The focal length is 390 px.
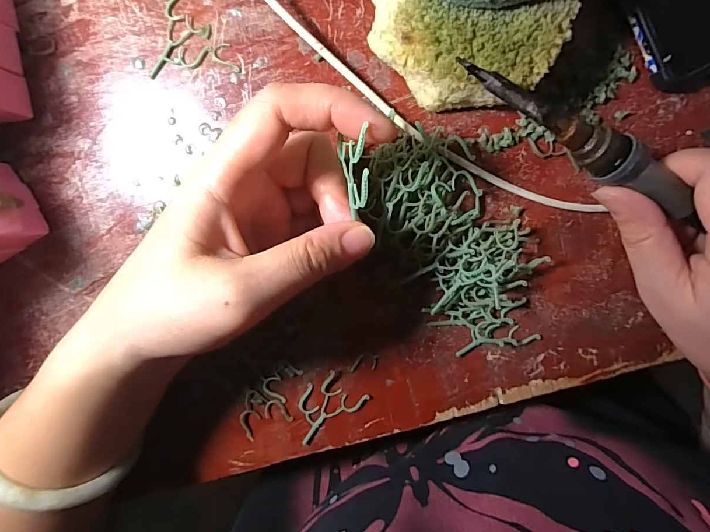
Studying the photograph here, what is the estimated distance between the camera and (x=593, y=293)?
0.226 metres

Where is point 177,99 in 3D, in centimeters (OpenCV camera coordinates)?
(-9.7, -9.1, 21.1)

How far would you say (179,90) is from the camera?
0.210m

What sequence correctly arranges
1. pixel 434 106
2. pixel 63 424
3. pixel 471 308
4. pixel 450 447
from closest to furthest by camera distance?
pixel 63 424 < pixel 434 106 < pixel 471 308 < pixel 450 447

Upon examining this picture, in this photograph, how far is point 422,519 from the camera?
212 millimetres

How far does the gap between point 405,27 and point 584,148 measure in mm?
96

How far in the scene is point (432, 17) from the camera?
16.5cm

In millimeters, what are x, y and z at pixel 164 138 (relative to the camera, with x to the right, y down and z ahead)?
(-105, -71, 214)

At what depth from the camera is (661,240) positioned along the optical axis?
0.597 ft

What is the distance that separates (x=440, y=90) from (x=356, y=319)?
0.429 ft

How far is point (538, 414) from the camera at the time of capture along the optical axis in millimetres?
260

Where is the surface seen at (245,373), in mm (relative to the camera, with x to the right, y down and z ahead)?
(-64, 63, 233)

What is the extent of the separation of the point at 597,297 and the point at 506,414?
3.71 inches

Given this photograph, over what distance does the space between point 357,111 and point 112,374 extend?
141 mm

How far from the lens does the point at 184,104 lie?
21.2 centimetres

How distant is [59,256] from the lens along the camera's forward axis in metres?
0.225

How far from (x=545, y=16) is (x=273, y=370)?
0.735 feet

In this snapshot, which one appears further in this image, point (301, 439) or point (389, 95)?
point (301, 439)

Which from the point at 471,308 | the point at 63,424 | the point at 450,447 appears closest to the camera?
the point at 63,424

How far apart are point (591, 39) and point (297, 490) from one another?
339mm

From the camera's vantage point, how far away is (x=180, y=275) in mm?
141

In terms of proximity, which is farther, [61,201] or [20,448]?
[61,201]
